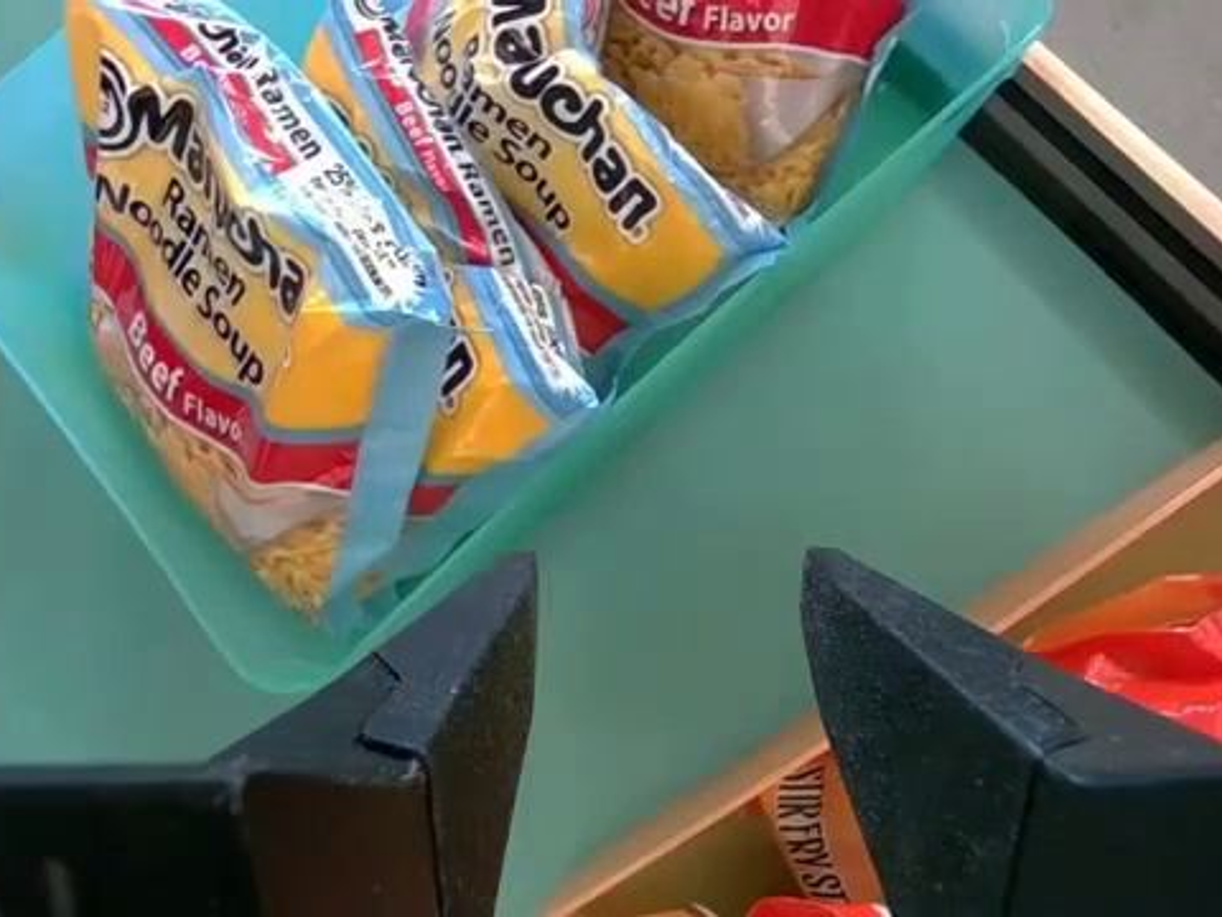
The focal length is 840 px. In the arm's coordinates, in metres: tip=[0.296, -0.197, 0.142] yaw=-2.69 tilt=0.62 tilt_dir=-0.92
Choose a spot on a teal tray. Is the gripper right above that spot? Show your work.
Teal tray: at (136, 510)
Going straight down, the gripper lands at: (715, 638)
Error right in the image ≈ -0.135 m
Error up in the image ≈ 0.028 m
Image right, in the arm's axes = (cos(yaw), sin(yaw)) = (cos(-2.69), sin(-2.69)) = (-0.900, -0.436)
Image up, in the arm's axes = (-sin(yaw), cos(yaw)) = (0.436, -0.900)
Move = error right × image right + error up × image up = -0.135 × (-0.900, -0.436) + 0.028 × (0.436, -0.900) = (0.134, 0.034) m
New position = tip + move = (0.296, -0.197) + (0.134, 0.034) = (0.430, -0.163) m
Length of the move = √(0.134² + 0.034²) = 0.138 m
Lined up (within 0.02 m)? 0.138 ≥ 0.02, so no
